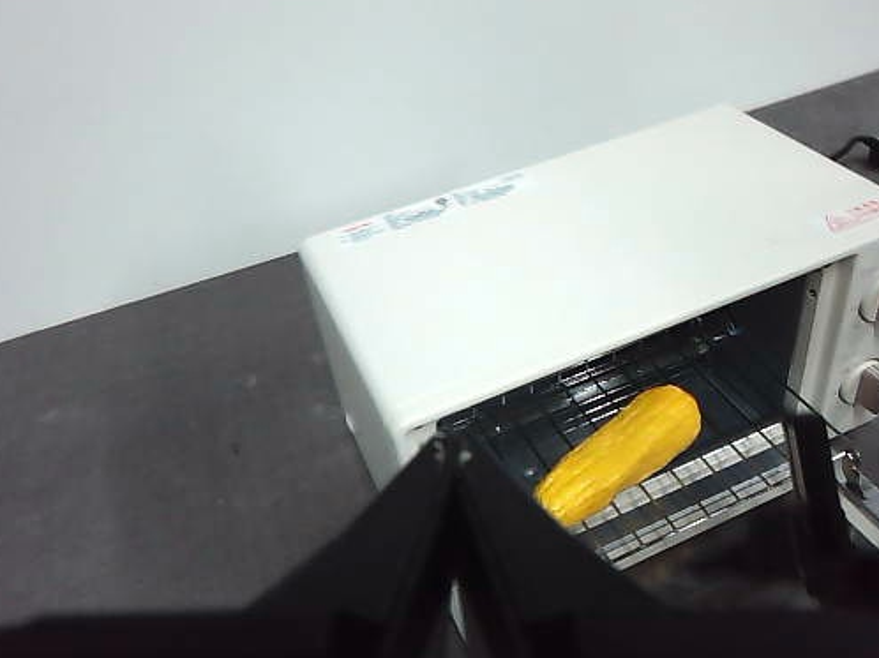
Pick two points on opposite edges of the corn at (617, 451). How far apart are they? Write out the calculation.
Actual size ~ 4.0 cm
Edges: (599, 429), (641, 480)
Size in the image = sqrt((641 - 599)**2 + (480 - 429)**2) = 66 px
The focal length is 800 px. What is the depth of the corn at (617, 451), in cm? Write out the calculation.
Distance from the camera = focal length * actual size / size in the image = 800 * 4.0 / 66 = 48.5 cm
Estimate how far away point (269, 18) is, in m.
0.756
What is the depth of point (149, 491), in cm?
66.4
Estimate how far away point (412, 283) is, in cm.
49.8
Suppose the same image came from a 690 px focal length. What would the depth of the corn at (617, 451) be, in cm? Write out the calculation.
Distance from the camera = focal length * actual size / size in the image = 690 * 4.0 / 66 = 41.8 cm
